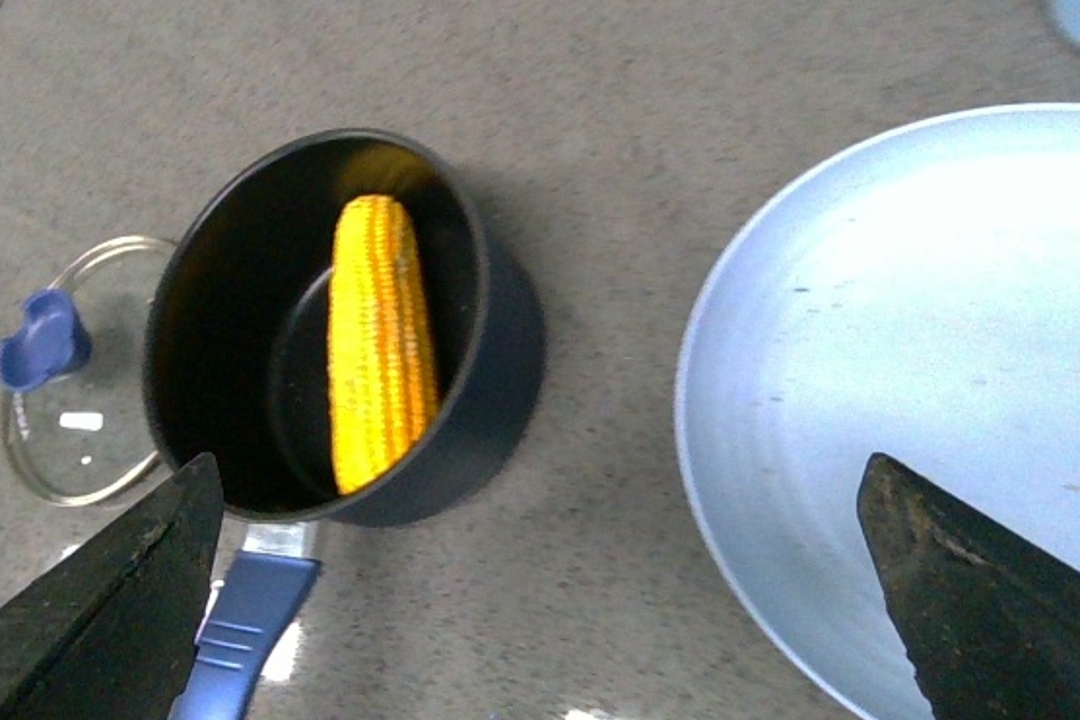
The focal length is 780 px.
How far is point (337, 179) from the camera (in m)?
0.379
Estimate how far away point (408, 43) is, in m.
0.476
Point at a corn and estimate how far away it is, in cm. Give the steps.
Pixel: (383, 373)
Opposite edges: (329, 345), (430, 341)
Apparent size = sqrt((430 - 329)**2 + (345 - 341)**2) = 101 px
Actual size ~ 4.7 cm
Distance from the camera = focal length * actual size / apparent size = 780 * 4.7 / 101 = 36.3 cm
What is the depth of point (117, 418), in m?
0.462
